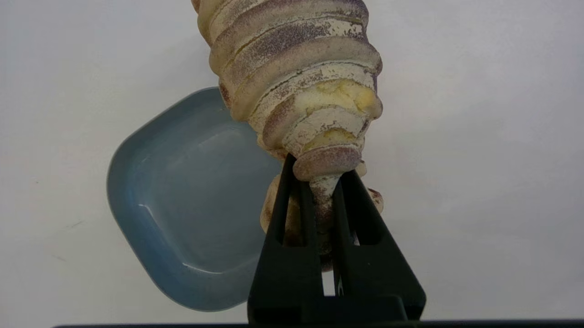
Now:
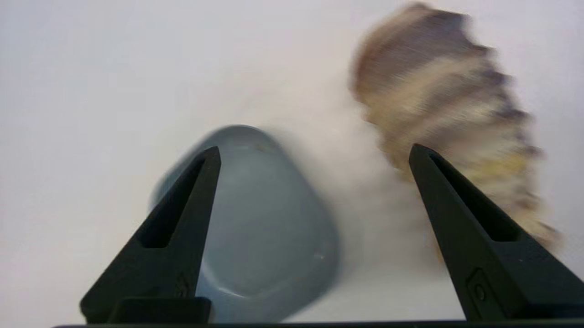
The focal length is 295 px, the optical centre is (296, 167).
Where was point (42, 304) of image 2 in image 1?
out of view
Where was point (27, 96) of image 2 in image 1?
out of view
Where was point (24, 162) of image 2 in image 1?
out of view
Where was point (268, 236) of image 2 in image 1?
[233, 207]
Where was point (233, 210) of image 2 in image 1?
[195, 179]
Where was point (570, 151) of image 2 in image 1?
[508, 143]
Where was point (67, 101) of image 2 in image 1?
out of view
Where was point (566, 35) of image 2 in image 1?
[516, 44]
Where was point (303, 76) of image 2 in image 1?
hidden
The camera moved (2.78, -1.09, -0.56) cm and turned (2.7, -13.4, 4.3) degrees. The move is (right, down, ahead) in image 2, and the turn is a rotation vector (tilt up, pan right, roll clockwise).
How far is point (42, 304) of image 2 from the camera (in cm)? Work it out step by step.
Same point in image 1: out of view, so can't triangulate
Depth by eye ≈ 32.7 cm
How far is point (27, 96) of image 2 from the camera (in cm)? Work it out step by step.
Same point in image 1: out of view, so can't triangulate
Depth by eye ≈ 31.3 cm
